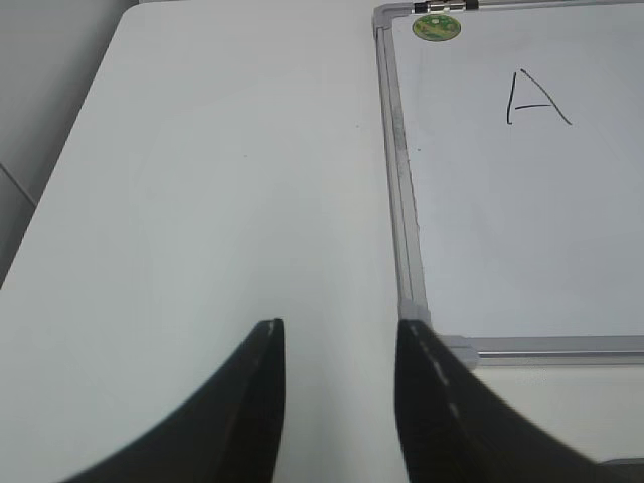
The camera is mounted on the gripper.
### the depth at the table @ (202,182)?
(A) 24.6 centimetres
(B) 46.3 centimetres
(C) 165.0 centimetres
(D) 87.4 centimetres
(B) 46.3 centimetres

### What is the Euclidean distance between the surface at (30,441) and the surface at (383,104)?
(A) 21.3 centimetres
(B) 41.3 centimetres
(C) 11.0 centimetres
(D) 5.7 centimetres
(B) 41.3 centimetres

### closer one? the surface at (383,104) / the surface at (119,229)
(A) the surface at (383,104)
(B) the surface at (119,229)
(B) the surface at (119,229)

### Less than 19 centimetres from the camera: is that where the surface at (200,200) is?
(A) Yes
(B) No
(B) No

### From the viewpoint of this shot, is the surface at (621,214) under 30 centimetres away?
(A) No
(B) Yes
(A) No

